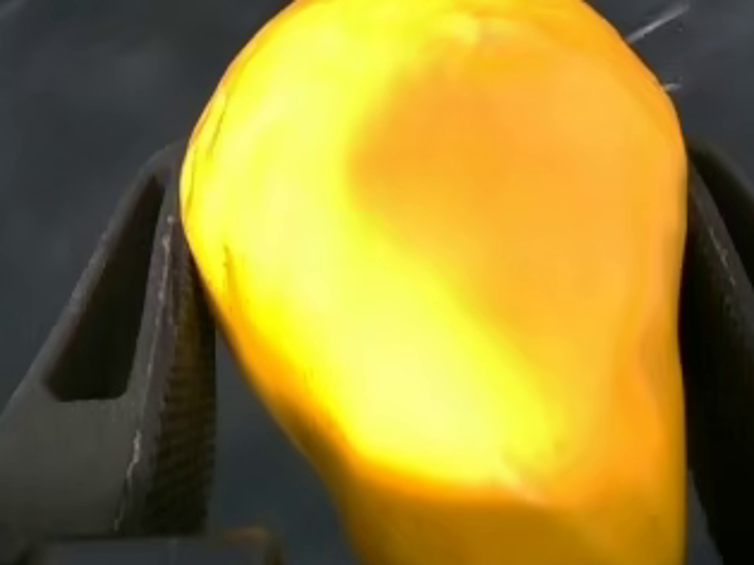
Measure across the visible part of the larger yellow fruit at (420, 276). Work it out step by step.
Actual size ≈ 5.5 cm
Edges: (204, 276), (678, 276)
Apparent size = 678 − 204 = 474 px
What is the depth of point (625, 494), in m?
0.074
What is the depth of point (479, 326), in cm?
7.6
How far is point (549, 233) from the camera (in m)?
0.081
